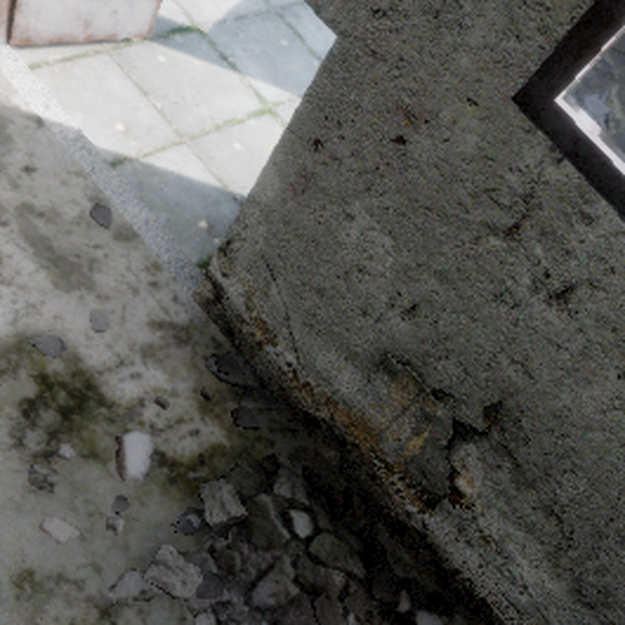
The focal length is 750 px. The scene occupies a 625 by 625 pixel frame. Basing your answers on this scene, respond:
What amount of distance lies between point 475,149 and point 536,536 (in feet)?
6.88

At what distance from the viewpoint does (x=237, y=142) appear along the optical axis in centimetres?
631

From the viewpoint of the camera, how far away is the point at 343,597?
13.8ft

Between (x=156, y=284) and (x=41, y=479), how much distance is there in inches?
61.9

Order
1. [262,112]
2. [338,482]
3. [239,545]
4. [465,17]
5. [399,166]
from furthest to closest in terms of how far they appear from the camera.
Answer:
1. [262,112]
2. [338,482]
3. [239,545]
4. [399,166]
5. [465,17]

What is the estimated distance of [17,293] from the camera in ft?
15.1

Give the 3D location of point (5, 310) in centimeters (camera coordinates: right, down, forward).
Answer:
(-183, 0, 452)

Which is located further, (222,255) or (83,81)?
(83,81)

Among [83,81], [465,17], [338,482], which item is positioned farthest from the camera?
[83,81]

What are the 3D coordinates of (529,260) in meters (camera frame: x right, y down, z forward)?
(0.96, -0.22, 3.35)

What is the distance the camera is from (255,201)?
4.34 metres

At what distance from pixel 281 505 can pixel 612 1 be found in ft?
9.98

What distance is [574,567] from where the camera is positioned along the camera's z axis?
391 centimetres

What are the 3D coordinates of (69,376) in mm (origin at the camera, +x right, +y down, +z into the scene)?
(-1439, 393, 4463)

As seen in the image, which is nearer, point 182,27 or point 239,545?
point 239,545

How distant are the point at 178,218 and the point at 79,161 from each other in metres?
0.78

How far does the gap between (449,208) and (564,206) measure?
0.55m

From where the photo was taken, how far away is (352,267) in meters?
4.06

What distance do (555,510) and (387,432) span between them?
105 cm

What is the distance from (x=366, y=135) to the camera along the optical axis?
364cm

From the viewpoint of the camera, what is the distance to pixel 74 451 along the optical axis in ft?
13.9

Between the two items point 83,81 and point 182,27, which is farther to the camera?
point 182,27

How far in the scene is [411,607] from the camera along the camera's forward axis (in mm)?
4588
